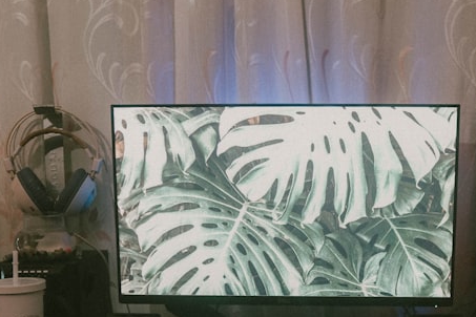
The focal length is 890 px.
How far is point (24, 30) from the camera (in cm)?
160.0
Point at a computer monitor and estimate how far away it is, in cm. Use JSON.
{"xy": [285, 205], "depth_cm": 142.4}
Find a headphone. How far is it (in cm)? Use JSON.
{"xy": [35, 186], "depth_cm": 149.1}
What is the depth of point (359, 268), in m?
1.431
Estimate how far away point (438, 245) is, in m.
1.419
